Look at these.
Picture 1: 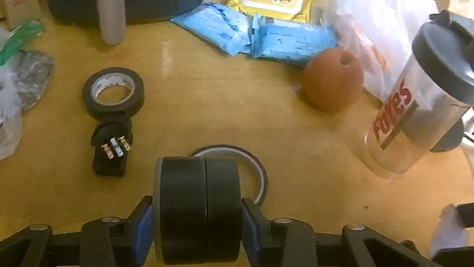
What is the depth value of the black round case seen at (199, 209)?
approx. 13.4 cm

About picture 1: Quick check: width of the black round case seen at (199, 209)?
approx. 3.8 cm

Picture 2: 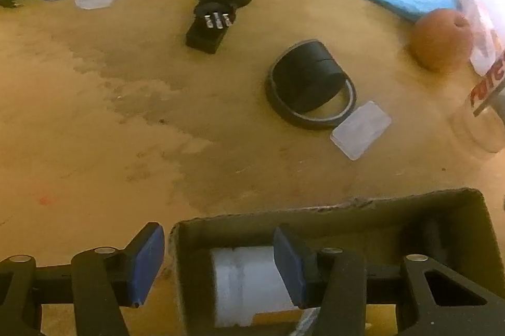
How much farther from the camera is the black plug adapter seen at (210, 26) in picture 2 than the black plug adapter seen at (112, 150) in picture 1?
4.8 cm

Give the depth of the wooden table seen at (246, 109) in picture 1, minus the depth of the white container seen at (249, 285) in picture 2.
16.8 cm

